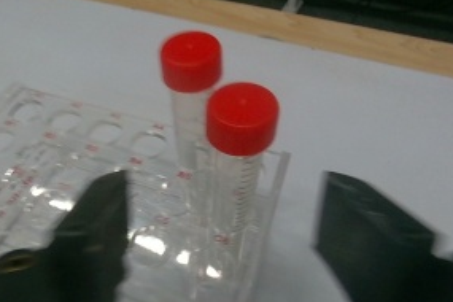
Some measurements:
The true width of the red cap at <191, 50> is 1.9 cm.
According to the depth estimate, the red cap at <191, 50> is 11.1 cm from the camera.
